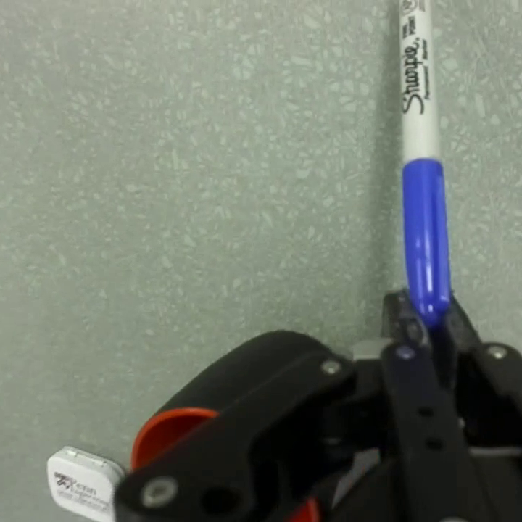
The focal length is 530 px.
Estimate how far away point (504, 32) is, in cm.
21.1
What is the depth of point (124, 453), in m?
0.375
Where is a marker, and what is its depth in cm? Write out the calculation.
Location: (422, 169)
Edges: (402, 165), (440, 162)
Span in pixels = √((440 − 402)² + (165 − 162)²) = 38 px
True span ≈ 1.2 cm
Distance = focal length × true span ÷ span in pixels = 530 × 1.2 ÷ 38 = 16.7 cm
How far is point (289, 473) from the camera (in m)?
0.108
